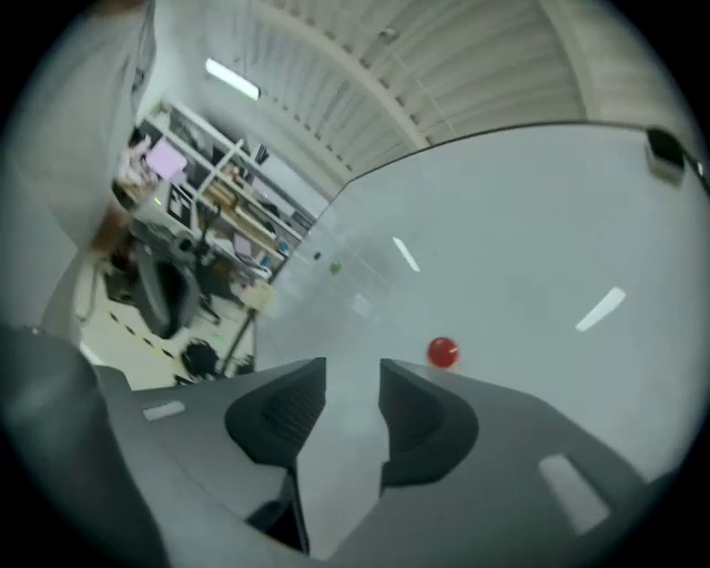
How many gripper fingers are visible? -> There are two gripper fingers.
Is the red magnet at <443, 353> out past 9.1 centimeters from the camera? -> Yes.
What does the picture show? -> A fisheye view past dark gripper fingers shows a large whitish surface with a round red object on it, and a cluttered workspace with shelves behind.
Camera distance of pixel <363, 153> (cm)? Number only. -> 205.9
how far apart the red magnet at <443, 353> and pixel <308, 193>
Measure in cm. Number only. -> 389.6
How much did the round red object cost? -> Can't tell from the photo.
